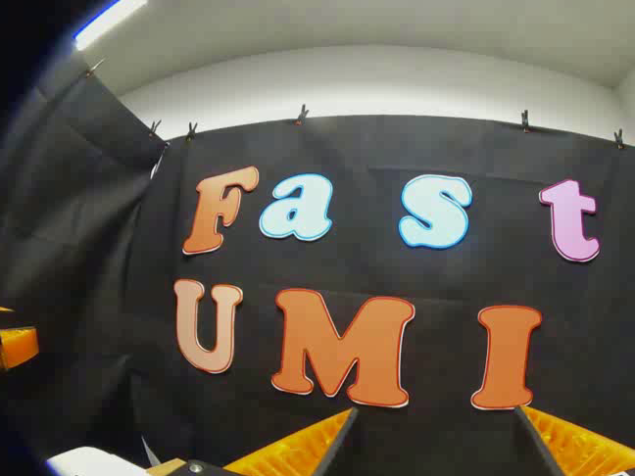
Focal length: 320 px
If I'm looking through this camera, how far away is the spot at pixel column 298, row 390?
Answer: The camera is 0.676 m from the spot at pixel column 298, row 390.
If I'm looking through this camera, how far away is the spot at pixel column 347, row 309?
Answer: The camera is 0.707 m from the spot at pixel column 347, row 309.
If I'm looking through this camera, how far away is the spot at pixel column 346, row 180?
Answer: The camera is 0.879 m from the spot at pixel column 346, row 180.
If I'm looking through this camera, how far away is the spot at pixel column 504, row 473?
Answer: The camera is 0.430 m from the spot at pixel column 504, row 473.
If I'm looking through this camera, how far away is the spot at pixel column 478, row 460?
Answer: The camera is 0.467 m from the spot at pixel column 478, row 460.
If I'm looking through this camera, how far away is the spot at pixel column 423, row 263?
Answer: The camera is 0.693 m from the spot at pixel column 423, row 263.
